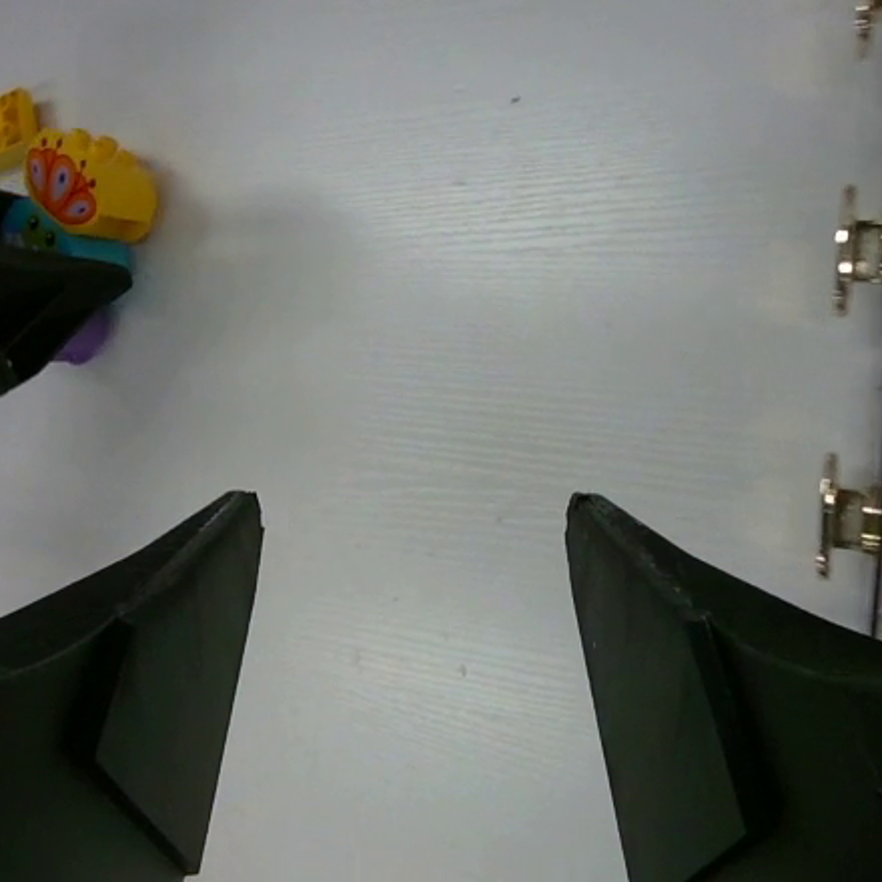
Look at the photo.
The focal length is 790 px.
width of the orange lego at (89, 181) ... 6.1 centimeters
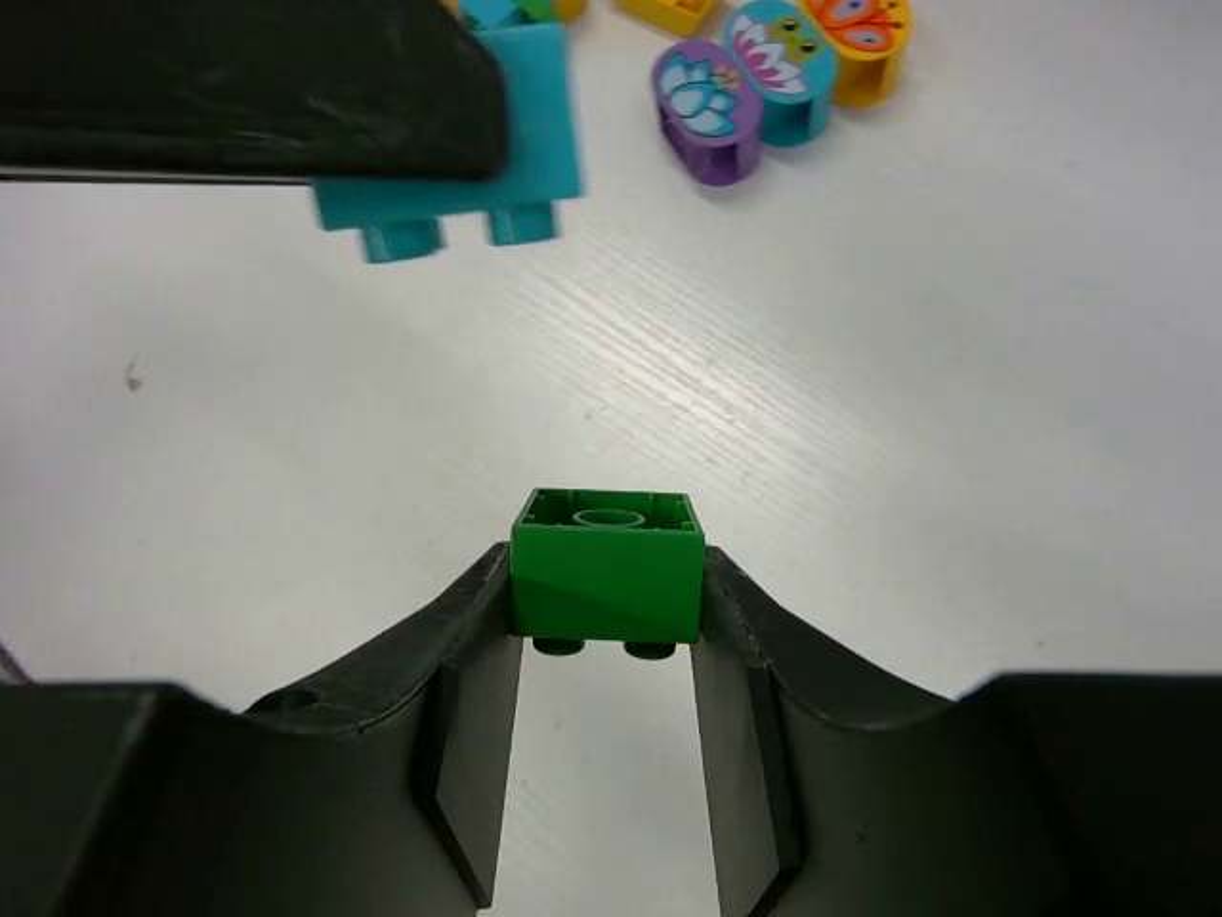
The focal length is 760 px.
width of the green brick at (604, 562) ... 3.2 centimeters
